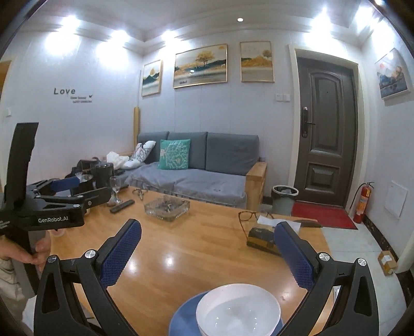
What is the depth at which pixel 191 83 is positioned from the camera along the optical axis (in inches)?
74.88

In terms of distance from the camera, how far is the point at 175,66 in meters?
1.930

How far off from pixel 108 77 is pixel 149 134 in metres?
1.162

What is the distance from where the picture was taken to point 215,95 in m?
1.826

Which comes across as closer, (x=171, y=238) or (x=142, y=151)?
(x=171, y=238)

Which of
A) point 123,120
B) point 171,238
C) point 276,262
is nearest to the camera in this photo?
point 276,262

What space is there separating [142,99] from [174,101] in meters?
0.708

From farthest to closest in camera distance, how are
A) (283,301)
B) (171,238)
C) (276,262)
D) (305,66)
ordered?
1. (305,66)
2. (171,238)
3. (276,262)
4. (283,301)

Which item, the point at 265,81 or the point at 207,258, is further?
the point at 265,81

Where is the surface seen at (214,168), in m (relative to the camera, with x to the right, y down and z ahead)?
(0.091, -0.080, 1.887)

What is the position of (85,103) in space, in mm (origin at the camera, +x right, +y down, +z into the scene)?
(-1581, -945, 1474)

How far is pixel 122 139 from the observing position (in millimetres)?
2212

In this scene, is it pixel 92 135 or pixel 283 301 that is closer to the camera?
pixel 283 301

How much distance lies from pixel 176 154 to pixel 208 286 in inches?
68.33

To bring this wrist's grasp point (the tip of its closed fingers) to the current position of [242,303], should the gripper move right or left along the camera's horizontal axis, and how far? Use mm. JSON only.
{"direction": "right", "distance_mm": 58}

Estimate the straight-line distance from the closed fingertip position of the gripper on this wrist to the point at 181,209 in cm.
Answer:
55.3

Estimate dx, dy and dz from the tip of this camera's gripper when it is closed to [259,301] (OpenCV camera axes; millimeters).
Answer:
(85, 169, 62)

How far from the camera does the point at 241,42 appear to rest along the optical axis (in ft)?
4.837

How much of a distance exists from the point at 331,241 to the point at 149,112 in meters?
2.915

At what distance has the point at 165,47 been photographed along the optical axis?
75.44 inches

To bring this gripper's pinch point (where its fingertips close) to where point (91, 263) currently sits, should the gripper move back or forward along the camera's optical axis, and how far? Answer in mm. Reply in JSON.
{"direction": "back", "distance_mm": 72}

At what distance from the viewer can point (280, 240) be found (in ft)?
0.308

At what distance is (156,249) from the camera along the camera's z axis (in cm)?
44.4

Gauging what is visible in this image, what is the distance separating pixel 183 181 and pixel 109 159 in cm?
117.0

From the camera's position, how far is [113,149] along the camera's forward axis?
6.821ft

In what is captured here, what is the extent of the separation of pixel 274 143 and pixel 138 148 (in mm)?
1841

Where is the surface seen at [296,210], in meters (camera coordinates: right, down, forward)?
(1.077, 0.415, 1.650)
